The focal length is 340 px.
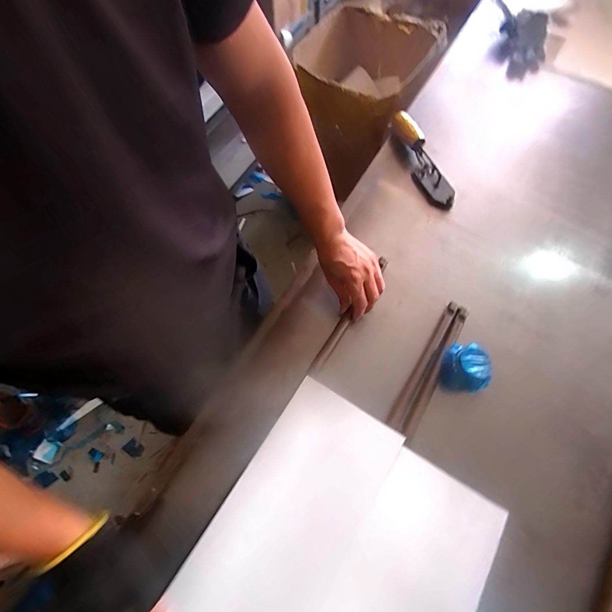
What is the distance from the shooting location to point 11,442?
472mm

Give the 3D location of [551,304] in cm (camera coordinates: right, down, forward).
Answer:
(43.4, -0.3, 60.7)

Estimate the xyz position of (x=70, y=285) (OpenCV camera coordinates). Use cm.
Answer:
(-38.9, -3.3, 56.7)

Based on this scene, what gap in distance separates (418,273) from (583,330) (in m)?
0.293

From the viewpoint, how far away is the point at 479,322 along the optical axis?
59.7 cm

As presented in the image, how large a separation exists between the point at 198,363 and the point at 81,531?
0.281 m

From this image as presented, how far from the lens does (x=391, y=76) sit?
160.5 cm

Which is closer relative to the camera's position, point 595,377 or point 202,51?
point 202,51

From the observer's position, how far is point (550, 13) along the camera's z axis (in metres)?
0.926

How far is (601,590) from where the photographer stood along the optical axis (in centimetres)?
45.2

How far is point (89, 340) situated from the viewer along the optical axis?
1.891 feet

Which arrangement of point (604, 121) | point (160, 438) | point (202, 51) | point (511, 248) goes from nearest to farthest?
point (202, 51) → point (160, 438) → point (511, 248) → point (604, 121)

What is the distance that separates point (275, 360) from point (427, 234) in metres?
0.380

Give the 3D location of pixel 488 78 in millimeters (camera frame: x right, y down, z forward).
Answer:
(486, -605, 913)

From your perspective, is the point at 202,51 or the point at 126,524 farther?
the point at 126,524

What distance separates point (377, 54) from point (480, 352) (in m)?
1.634

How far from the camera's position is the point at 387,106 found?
45.41 inches

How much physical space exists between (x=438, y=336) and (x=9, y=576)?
126.5 centimetres

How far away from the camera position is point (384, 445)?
0.529 metres

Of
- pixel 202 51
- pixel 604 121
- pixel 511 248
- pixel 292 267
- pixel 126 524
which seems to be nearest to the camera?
pixel 202 51

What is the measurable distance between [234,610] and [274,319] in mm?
452

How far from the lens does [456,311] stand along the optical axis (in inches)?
23.25
